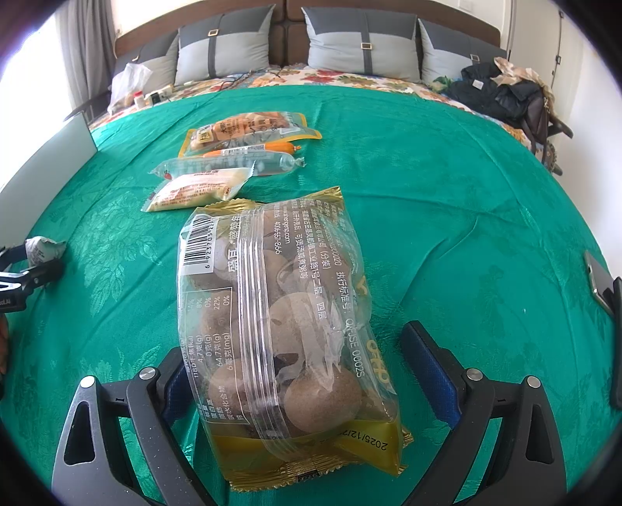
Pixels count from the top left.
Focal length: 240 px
**Is the spot at [276, 141] at less than 16 cm from the camera? Answer yes or no.**
no

**What's the depth to the spot at [280, 52] in cm? Leave out the unit.**
93.9

**Find the real distance, not the image one, between the spot at [280, 52] and the spot at [442, 100]. Use cm. Leave out the unit.**
87.4

**Tell me the distance between the camera and the spot at [321, 70]. Use cm. Leave out the unit.**
87.3

**Need the closer of the spot at [287, 66] and the spot at [442, 100] to the camera.**
spot at [442, 100]

**Roughly how far is the spot at [121, 155] from the spot at [321, 70] in the actual scene in cm? Leave out the unit.**
100.5

**How far back from the lens is the spot at [511, 271] in cm? Leave out the unit.**
13.2

**Can you tell how far the spot at [121, 155] is from the camera in cm? Leave out the unit.**
26.8

